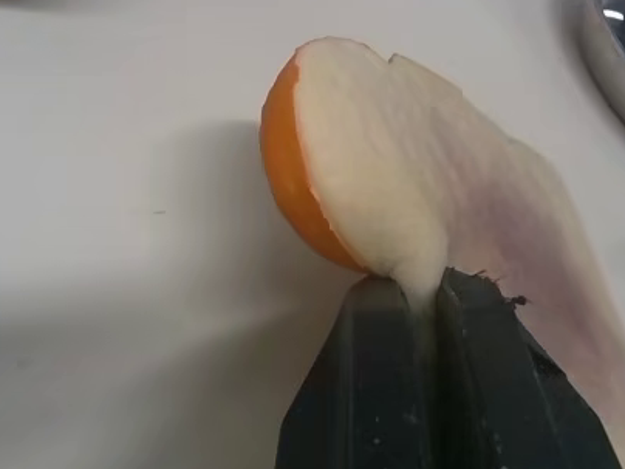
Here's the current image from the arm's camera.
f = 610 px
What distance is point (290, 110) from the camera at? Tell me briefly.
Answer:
In this image, the depth of point (290, 110) is roughly 9.2 centimetres.
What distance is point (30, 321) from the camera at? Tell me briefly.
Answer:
In this image, the depth of point (30, 321) is roughly 10.1 centimetres.
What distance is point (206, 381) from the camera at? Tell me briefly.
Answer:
In this image, the depth of point (206, 381) is roughly 11.0 centimetres.
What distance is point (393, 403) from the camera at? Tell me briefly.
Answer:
In this image, the depth of point (393, 403) is roughly 6.4 centimetres.
